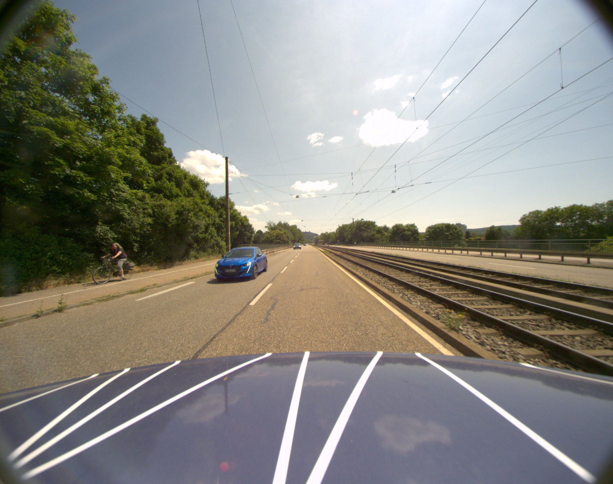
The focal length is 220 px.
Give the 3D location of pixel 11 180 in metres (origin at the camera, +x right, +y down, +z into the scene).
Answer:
(-8.91, -1.93, 6.48)

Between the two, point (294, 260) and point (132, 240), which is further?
point (294, 260)

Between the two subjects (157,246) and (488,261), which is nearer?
(157,246)

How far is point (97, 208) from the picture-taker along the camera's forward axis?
392 inches

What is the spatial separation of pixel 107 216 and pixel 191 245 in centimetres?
768

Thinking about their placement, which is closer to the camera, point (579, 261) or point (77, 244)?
point (77, 244)

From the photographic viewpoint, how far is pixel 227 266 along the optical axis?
9.07m

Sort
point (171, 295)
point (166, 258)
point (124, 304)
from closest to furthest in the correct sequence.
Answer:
1. point (124, 304)
2. point (171, 295)
3. point (166, 258)

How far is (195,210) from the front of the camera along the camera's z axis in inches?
625

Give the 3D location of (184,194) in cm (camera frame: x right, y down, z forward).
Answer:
(-1051, -425, 1829)

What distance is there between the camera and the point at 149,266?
42.9 ft

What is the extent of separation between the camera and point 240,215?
38628 millimetres

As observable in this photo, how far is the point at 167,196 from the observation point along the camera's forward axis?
14782mm

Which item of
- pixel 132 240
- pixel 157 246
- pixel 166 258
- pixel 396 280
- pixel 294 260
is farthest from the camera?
pixel 294 260

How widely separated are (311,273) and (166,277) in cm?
757

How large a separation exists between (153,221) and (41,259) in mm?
5500

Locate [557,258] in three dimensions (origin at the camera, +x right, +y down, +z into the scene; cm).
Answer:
(1930, 108, 1666)

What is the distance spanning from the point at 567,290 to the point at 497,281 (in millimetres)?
1980

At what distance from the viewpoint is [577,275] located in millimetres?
10128

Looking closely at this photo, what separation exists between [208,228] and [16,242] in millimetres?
12937

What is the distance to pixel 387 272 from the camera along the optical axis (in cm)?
1102

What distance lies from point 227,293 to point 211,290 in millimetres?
1016

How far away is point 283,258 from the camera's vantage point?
23.2 meters
